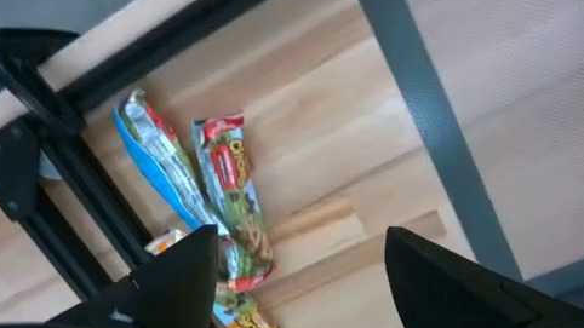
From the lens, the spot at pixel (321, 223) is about 29.7 centimeters away.
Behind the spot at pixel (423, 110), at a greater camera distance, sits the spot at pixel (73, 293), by 4.1 centimeters.
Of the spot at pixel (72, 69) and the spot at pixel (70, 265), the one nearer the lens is the spot at pixel (72, 69).
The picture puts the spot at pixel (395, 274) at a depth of 9.9 centimeters.
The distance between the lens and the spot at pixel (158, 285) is 6.9 centimeters.
